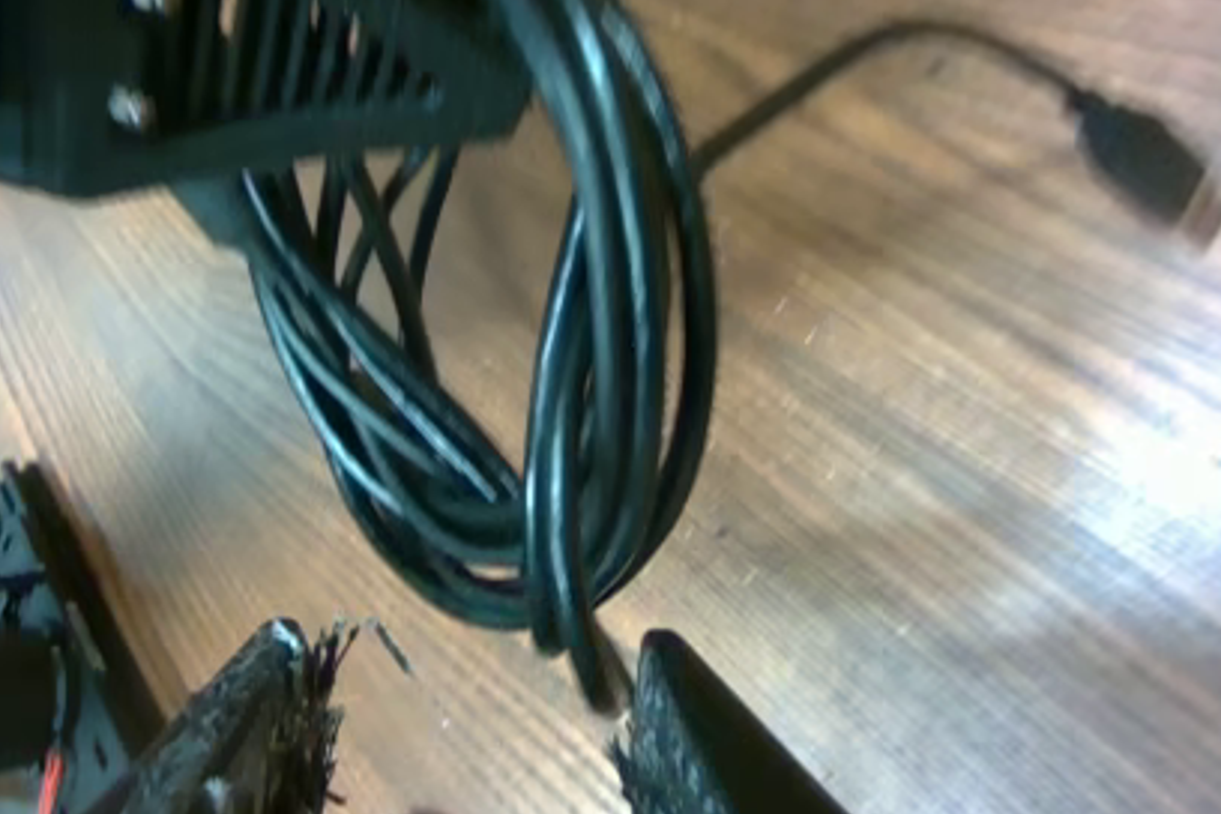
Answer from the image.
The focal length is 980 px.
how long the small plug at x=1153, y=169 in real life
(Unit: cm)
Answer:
About 4.6 centimetres.
